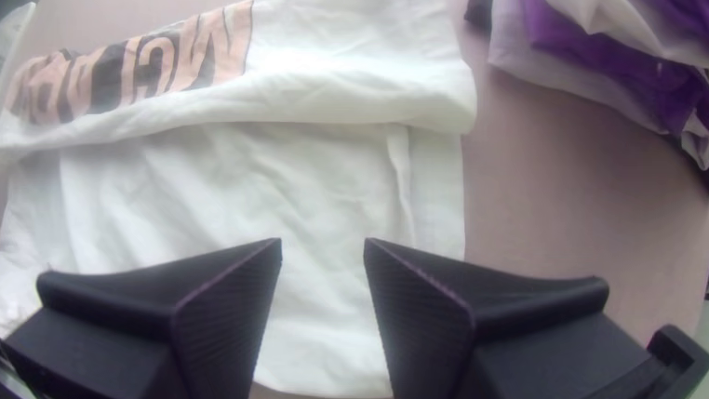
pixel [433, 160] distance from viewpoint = 21.6 cm.
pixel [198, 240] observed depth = 22.6 cm.
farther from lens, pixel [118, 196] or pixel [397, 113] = Pixel [118, 196].
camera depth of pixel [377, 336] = 19.7 cm.
